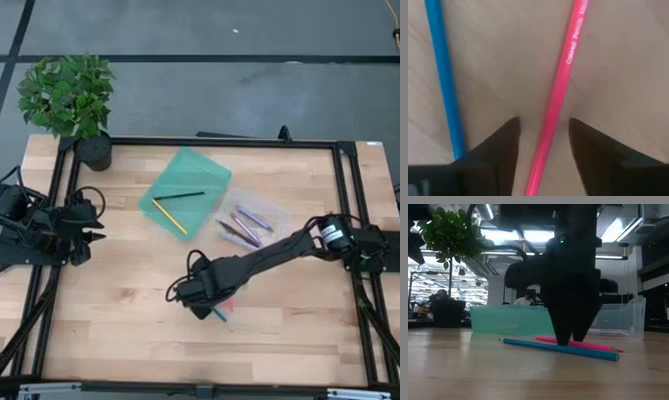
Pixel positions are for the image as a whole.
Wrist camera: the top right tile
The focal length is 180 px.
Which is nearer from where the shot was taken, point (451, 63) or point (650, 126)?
point (451, 63)

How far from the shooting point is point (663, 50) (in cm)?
10.1

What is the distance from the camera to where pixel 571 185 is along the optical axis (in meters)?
0.117

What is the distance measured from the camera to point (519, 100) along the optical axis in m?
0.095

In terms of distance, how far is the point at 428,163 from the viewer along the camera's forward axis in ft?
0.318

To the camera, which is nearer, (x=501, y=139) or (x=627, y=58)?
(x=501, y=139)

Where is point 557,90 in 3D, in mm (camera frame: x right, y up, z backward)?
(10, 4, -97)

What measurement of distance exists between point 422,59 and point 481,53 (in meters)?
0.028

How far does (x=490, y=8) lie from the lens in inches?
3.19

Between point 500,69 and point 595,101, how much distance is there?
0.056 m

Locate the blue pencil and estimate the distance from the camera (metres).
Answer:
[443, 81], 0.086 metres

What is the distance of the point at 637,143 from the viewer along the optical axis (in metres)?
0.116

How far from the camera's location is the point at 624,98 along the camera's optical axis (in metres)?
0.105

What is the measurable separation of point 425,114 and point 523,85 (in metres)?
0.054

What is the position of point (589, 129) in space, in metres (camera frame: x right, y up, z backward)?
(0.025, -0.015, -0.088)

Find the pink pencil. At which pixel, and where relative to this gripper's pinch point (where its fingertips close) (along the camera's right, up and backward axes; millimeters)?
(560, 86), offset (7, 25, 12)

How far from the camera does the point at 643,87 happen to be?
0.105m
